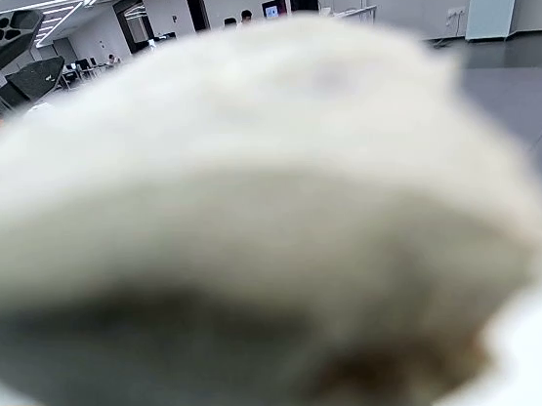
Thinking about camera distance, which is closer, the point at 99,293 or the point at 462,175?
the point at 99,293

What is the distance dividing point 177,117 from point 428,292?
0.06 meters

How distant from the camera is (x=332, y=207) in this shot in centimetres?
5.5

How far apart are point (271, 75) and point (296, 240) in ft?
0.12

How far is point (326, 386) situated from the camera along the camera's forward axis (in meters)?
0.06

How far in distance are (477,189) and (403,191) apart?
2.8cm

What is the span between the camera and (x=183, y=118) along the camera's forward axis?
2.42 inches

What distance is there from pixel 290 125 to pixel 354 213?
0.070 feet

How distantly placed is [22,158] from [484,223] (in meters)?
0.10

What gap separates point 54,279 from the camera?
50 millimetres

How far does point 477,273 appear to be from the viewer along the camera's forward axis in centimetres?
6.2

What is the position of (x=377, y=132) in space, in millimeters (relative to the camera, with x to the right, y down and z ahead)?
(22, -14, 63)

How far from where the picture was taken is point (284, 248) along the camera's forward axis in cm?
5.3

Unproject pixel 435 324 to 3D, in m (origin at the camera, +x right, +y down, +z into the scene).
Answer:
(0.034, 0.025, 0.061)

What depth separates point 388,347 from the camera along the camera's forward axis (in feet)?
0.19

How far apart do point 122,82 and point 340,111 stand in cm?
4.7

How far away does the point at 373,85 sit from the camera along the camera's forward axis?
0.07 meters

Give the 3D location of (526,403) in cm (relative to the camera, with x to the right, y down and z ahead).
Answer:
(21.8, 17.1, 24.4)

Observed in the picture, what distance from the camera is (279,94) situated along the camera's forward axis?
0.06 metres
